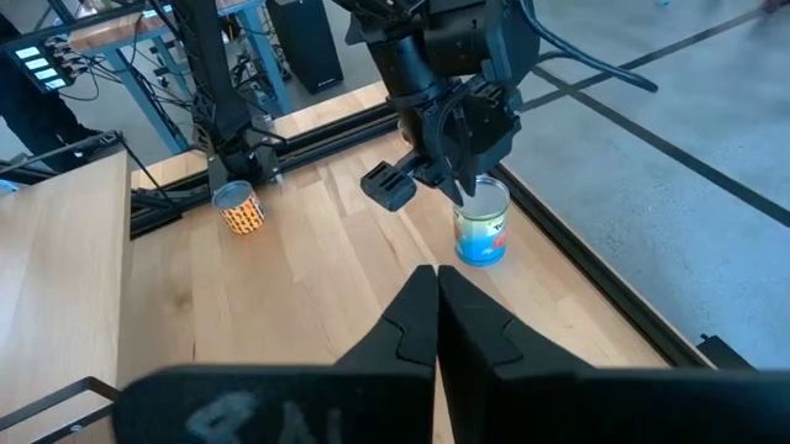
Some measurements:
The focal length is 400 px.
Prompt: Ignore everything else; how wide is the orange-labelled can @ (235,199)?
A) 4.0 cm
B) 5.7 cm
Response: B

Prompt: Looking at this picture, how long is the orange-labelled can @ (235,199)?
A) 8.5 cm
B) 16.9 cm
Response: A

Prompt: how far the orange-labelled can @ (235,199) from the blue-labelled can @ (482,216)
A) 142.7 cm
B) 38.2 cm
C) 73.8 cm
Response: B

